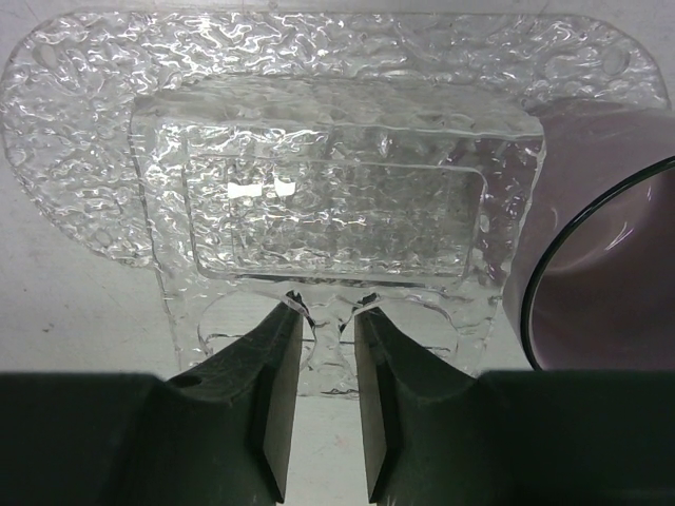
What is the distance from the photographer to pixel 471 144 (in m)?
0.098

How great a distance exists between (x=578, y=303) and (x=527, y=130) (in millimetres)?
109

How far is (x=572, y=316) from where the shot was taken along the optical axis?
0.167m

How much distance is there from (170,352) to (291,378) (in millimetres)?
159

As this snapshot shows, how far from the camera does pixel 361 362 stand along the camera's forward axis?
0.121 m

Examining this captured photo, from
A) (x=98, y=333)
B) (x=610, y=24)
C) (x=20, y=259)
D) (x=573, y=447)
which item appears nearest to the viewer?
(x=573, y=447)

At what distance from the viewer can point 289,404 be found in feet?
0.367

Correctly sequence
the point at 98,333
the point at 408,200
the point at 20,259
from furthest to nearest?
the point at 98,333
the point at 20,259
the point at 408,200

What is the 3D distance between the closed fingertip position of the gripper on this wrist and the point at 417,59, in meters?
0.104

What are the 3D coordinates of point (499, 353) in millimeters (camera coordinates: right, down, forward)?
(94, 59, 238)

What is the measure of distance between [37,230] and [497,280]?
220 mm

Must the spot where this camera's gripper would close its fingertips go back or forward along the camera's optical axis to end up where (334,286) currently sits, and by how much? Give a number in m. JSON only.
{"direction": "back", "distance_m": 0.028}

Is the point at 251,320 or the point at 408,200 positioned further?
the point at 251,320

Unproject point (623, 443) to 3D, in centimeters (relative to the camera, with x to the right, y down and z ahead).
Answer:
(2.1, 1.4, 3.0)

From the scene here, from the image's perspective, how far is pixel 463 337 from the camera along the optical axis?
0.132m

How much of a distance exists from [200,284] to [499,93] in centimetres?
14.0

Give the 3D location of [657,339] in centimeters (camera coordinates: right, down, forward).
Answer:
(11.5, 3.2, 14.6)

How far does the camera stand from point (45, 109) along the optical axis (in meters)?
0.180

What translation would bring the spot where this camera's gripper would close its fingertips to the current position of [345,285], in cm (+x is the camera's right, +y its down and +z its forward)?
(0.6, -0.9, -2.9)

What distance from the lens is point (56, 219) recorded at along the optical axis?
0.206 meters

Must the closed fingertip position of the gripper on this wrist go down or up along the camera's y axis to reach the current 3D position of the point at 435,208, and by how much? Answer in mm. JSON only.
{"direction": "up", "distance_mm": 30}

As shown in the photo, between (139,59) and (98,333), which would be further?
(98,333)

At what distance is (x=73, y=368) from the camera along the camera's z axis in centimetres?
25.7

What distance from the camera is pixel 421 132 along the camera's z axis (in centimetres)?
9.7

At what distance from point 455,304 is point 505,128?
52mm

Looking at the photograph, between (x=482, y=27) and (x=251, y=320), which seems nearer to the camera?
(x=251, y=320)
